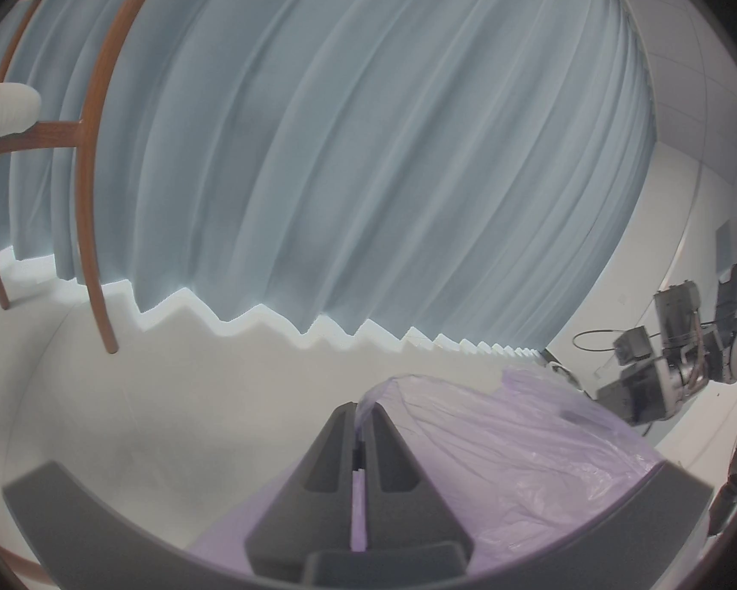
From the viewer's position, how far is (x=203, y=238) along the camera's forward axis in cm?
39.9

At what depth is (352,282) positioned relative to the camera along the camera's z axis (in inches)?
23.91

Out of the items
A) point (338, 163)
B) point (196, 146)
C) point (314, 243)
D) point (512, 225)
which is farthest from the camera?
point (512, 225)

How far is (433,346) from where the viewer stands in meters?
0.903

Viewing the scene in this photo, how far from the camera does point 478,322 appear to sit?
97.8 centimetres

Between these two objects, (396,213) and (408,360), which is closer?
(396,213)

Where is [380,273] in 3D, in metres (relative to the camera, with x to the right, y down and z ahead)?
(0.031, -0.056, 0.582)

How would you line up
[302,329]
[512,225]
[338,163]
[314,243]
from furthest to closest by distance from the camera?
[512,225] → [302,329] → [314,243] → [338,163]

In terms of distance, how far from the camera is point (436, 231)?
2.026 feet

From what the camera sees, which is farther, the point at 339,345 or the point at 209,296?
the point at 339,345

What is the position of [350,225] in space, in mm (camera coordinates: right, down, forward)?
(-37, -144, 449)

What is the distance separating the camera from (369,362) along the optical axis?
64.0 centimetres

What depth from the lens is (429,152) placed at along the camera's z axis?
0.445 metres

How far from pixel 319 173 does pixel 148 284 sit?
1.403 ft

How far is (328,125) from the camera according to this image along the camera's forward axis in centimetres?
36.4

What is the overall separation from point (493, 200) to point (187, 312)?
2.812ft

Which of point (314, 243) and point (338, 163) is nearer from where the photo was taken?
point (338, 163)

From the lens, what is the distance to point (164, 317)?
15.11 inches

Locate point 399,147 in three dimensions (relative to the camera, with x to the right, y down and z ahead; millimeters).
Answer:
(63, -283, 378)

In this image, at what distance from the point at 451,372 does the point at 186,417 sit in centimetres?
81.4

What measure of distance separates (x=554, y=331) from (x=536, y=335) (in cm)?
37.4

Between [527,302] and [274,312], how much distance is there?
3.979 ft

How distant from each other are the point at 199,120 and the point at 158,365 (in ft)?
1.483
